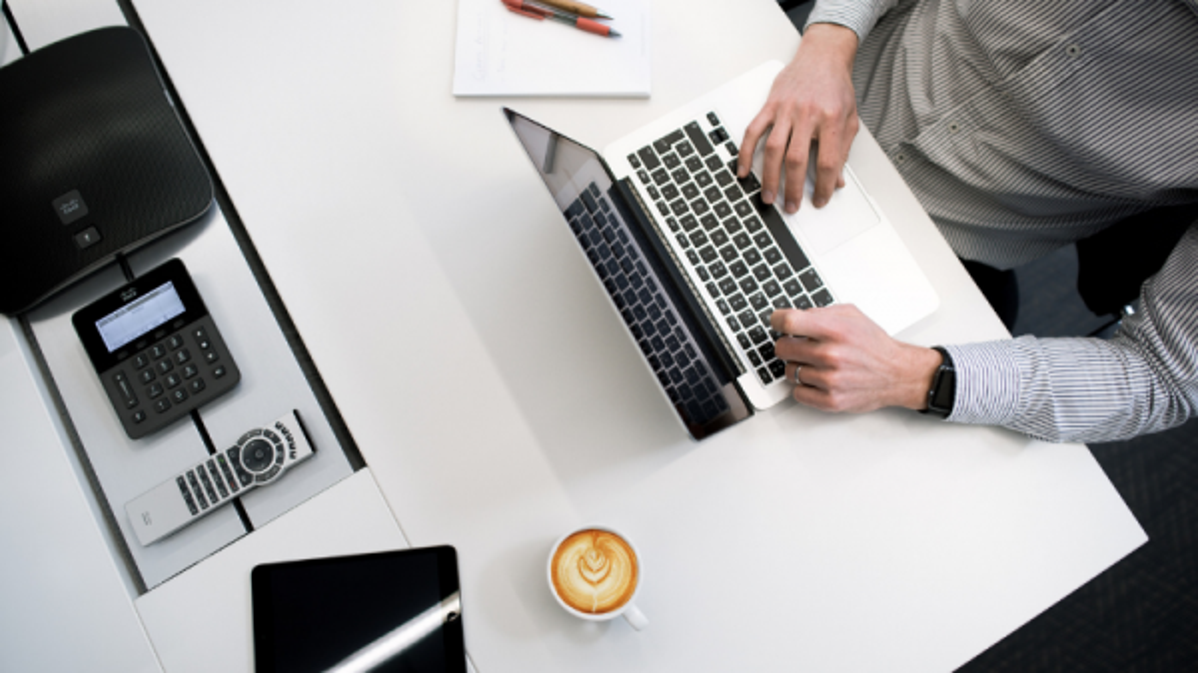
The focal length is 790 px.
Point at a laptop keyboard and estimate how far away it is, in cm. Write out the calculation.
Location: (729, 238)
Endpoints: (671, 132), (785, 366)
Span in pixels = sqrt((785 - 671)^2 + (366 - 132)^2) = 260 px
Actual span ≈ 25.8 cm
Distance from the camera = focal length * actual span / span in pixels = 790 * 25.8 / 260 = 78.4 cm
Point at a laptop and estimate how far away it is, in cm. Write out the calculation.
Location: (719, 250)
Endpoints: (504, 110), (899, 330)
Span in pixels = sqrt((899 - 504)^2 + (330 - 110)^2) = 452 px
Actual span ≈ 44.5 cm
Distance from the camera = focal length * actual span / span in pixels = 790 * 44.5 / 452 = 77.8 cm
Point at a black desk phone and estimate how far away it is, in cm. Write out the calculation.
Location: (156, 350)
Endpoints: (132, 282), (178, 418)
Span in pixels = sqrt((178 - 132)^2 + (418 - 282)^2) = 144 px
Actual span ≈ 14.7 cm
Distance from the camera = focal length * actual span / span in pixels = 790 * 14.7 / 144 = 80.6 cm
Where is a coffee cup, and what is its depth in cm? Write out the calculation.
Location: (598, 576)
Endpoints: (562, 536), (643, 628)
Span in pixels = sqrt((643 - 562)^2 + (628 - 536)^2) = 123 px
Actual span ≈ 11.1 cm
Distance from the camera = focal length * actual span / span in pixels = 790 * 11.1 / 123 = 71.3 cm
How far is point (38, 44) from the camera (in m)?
0.900
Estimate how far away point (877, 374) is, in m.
0.743
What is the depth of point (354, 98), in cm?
86.7
